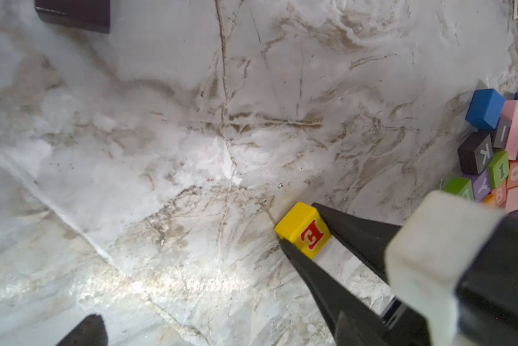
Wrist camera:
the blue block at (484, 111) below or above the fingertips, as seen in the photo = above
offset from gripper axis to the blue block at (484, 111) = right by 258mm, then up by 23mm
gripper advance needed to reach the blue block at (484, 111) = 197mm
